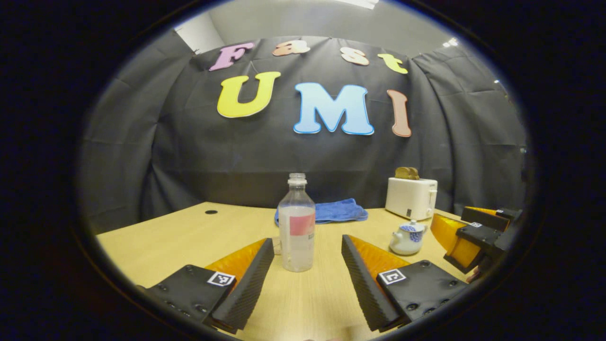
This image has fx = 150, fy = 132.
Q: Work out whether the spot at pixel 339,227 or the spot at pixel 339,205 is the more distant one. Format: JSON
A: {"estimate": "spot at pixel 339,205"}
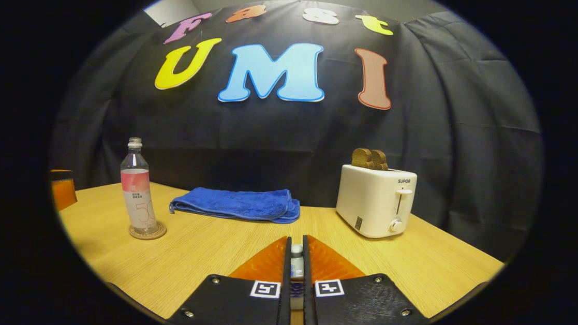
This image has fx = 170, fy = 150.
Q: Work out whether the spot at pixel 395,231 or the spot at pixel 258,108 is the more distant one. Format: JSON
A: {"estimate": "spot at pixel 258,108"}
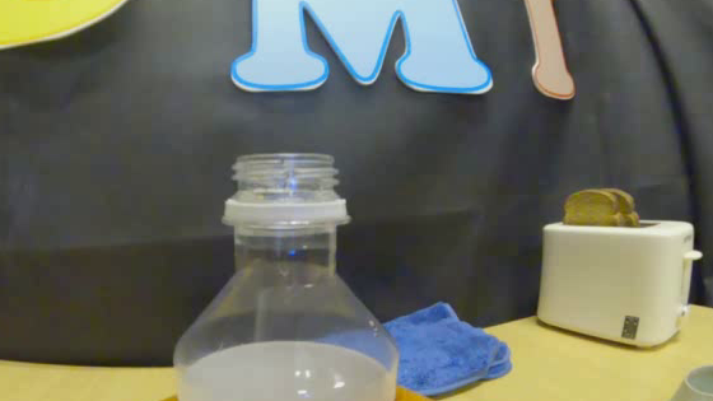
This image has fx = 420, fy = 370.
Q: Work out whether the spot at pixel 539,99 or the spot at pixel 167,276 is the more distant one. Format: JSON
A: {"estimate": "spot at pixel 539,99"}
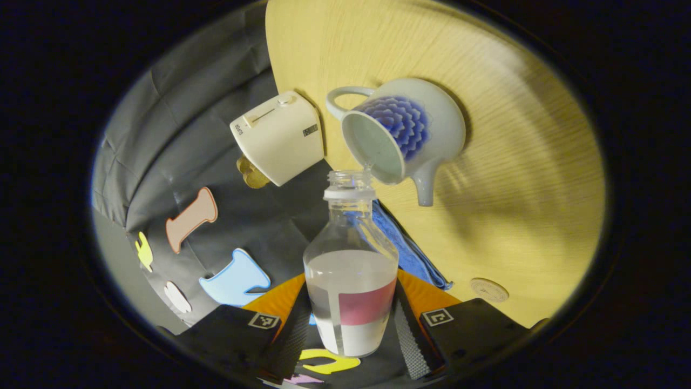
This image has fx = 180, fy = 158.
Q: Work out whether the spot at pixel 347,298 or the spot at pixel 338,149 is the more distant one. Format: JSON
A: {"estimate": "spot at pixel 338,149"}
